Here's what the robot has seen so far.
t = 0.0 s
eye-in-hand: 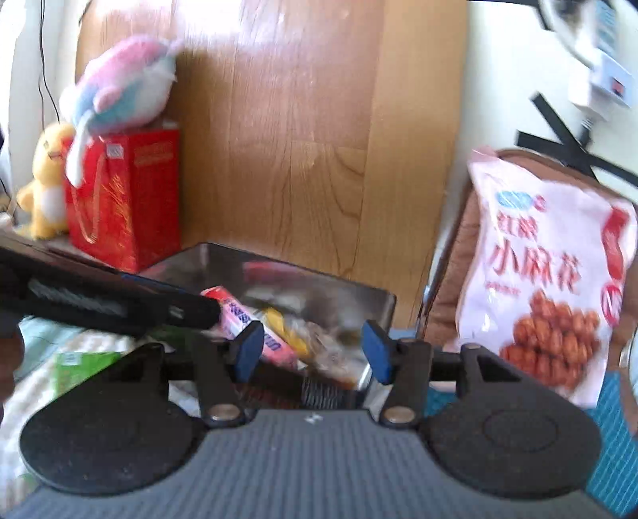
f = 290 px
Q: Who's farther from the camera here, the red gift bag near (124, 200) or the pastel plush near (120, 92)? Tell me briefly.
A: the red gift bag
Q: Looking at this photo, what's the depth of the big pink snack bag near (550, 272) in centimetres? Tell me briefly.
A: The camera is 18.4cm from the big pink snack bag near (550, 272).
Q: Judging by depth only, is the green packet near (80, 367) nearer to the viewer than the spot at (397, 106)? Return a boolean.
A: true
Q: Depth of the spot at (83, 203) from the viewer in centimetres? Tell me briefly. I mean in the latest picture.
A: 34.5cm or so.
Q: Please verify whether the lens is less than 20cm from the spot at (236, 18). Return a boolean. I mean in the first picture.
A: false
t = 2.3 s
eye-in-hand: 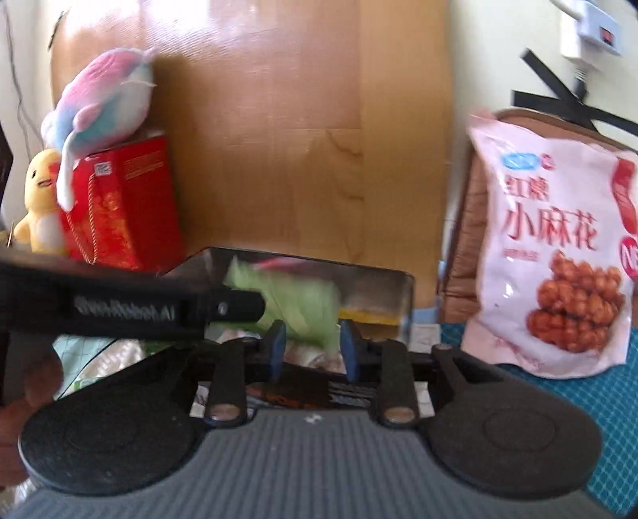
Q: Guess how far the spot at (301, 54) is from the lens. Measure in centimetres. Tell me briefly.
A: 26.0cm from the camera.
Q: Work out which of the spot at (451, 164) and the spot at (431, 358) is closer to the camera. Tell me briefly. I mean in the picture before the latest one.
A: That's the spot at (431, 358).
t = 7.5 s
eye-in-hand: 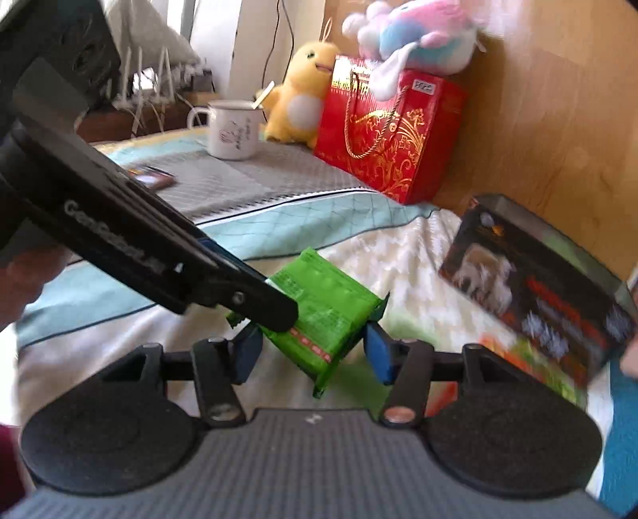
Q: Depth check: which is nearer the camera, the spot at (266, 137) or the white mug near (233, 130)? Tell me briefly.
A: It's the white mug near (233, 130).
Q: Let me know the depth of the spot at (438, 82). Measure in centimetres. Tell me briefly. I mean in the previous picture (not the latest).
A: It's 22.7cm away.
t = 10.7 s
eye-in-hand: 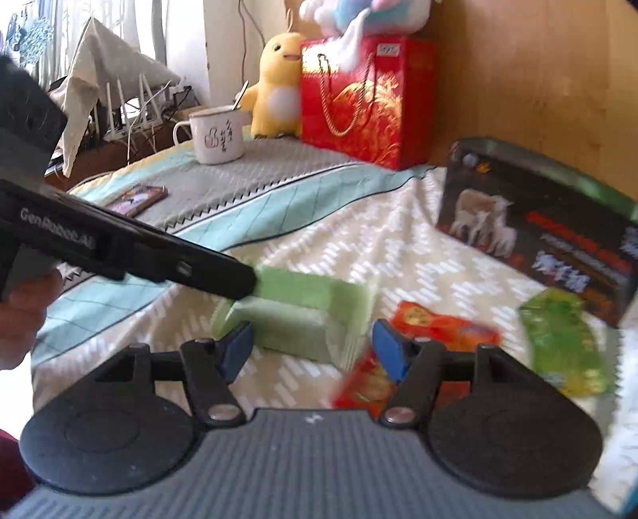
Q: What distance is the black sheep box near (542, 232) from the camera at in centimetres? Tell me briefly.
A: I'd estimate 17.7cm.
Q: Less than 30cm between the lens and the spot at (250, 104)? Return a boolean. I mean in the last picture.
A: false
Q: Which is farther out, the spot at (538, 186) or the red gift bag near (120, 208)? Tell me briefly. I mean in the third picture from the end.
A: The red gift bag near (120, 208) is further away.
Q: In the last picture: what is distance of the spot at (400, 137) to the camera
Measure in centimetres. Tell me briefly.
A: That's 37.3cm.
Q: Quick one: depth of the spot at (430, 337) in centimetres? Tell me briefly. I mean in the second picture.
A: I'd estimate 27.5cm.
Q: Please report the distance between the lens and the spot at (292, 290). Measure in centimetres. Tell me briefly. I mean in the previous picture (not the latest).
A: I'd say 13.9cm.
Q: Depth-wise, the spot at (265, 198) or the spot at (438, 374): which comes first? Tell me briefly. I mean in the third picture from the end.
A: Should be the spot at (438, 374).
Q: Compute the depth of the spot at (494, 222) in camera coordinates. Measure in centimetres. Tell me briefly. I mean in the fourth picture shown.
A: The depth is 21.0cm.
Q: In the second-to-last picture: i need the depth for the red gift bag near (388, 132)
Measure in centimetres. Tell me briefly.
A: Depth: 39.8cm.
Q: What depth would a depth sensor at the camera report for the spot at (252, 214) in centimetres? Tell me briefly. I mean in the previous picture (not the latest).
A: 29.7cm.
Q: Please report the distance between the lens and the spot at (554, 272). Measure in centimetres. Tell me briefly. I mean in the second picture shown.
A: The camera is 18.2cm from the spot at (554, 272).
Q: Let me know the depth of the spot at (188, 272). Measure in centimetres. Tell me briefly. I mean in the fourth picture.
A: 12.0cm from the camera.
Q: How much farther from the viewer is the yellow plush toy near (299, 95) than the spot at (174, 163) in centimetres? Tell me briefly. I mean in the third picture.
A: The gap is 9.3cm.
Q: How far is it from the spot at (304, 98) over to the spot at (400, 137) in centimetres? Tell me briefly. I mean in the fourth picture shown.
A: Best guess: 19.6cm.
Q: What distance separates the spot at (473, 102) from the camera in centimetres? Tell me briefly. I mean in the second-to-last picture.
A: Somewhere near 37.0cm.
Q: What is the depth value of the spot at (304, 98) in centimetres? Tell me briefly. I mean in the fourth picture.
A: 46.7cm.
